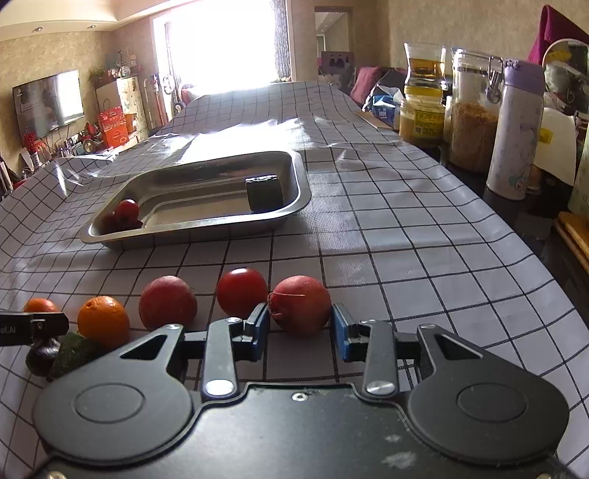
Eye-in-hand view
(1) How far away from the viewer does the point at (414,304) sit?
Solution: It's 0.18m away.
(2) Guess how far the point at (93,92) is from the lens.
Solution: Maybe 2.73m.
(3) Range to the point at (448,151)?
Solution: It's roughly 0.41m from the lens.
